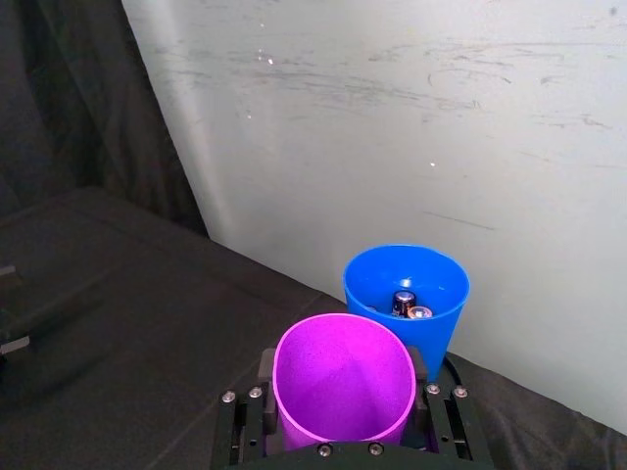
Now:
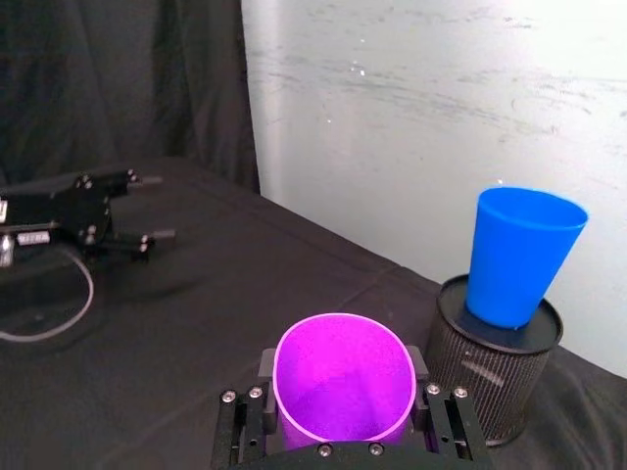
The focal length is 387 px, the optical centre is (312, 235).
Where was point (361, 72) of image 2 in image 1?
[270, 61]
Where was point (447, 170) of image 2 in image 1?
[377, 157]
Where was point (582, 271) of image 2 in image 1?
[527, 247]
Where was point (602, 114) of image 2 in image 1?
[521, 82]
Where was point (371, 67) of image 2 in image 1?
[278, 54]
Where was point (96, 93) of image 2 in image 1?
out of view
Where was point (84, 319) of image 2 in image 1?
out of view
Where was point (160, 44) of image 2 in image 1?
[35, 65]
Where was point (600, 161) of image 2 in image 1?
[527, 133]
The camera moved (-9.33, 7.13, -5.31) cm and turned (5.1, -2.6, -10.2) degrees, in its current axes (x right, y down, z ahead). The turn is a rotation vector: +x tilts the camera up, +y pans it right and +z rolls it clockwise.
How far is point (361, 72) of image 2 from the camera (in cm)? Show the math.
Match in image 1: (270, 61)
Lens distortion: small
Corrected for the turn = (270, 61) rotated by (-5.1, 2.6, 10.2) degrees = (316, 98)
Disparity in x = 316 - 361 = -45 px
Pixels from centre = 316 - 312 = 4 px
Depth = (focal length * move right - pixels from centre * move ahead) / disparity = (387 * (-9.33) - 4 * (-5.31)) / (-45) = (-3610.71 - (-21.24)) / (-45) = -3589.47 / (-45) = 79.8 cm
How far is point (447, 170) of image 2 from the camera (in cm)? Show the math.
Match in image 1: (377, 157)
Lens distortion: small
Corrected for the turn = (377, 157) rotated by (-5.1, 2.6, 10.2) degrees = (404, 206)
Disparity in x = 404 - 447 = -43 px
Pixels from centre = 404 - 312 = 92 px
Depth = (focal length * move right - pixels from centre * move ahead) / disparity = (387 * (-9.33) - 92 * (-5.31)) / (-43) = (-3610.71 - (-488.52)) / (-43) = -3122.19 / (-43) = 72.6 cm
